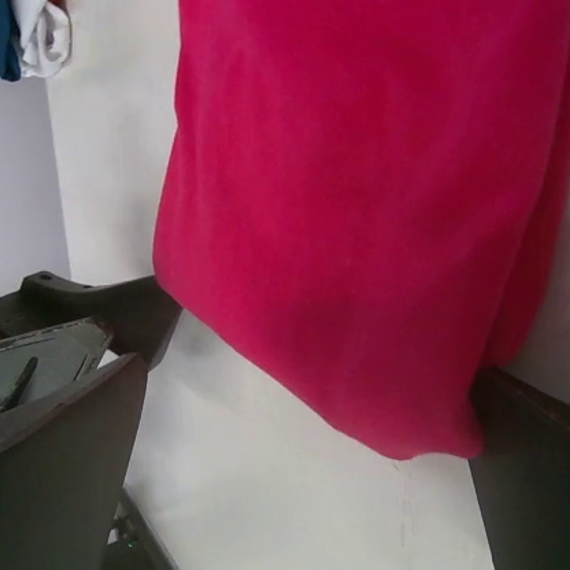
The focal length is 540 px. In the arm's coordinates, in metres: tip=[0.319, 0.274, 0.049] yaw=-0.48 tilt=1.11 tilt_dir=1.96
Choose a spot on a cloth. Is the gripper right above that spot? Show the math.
Cloth: pixel (369, 174)
Where the gripper would land: (342, 356)
Error right in the picture ≈ 0.005 m
Error up in the picture ≈ 0.052 m
Picture right, in the arm's axes = (cos(yaw), sin(yaw)) = (cos(-0.48), sin(-0.48)) = (0.887, -0.462)
Picture up, in the arm's axes = (-sin(yaw), cos(yaw)) = (0.462, 0.887)
Move = error right × picture right + error up × picture up = 0.005 × (0.887, -0.462) + 0.052 × (0.462, 0.887) = (0.028, 0.044) m
Target = tip + move = (0.319, 0.274) + (0.028, 0.044) = (0.347, 0.318) m
Distance to move = √(0.028² + 0.044²) = 0.052 m
Lined up (within 0.02 m)? 0.052 ≥ 0.02, so no
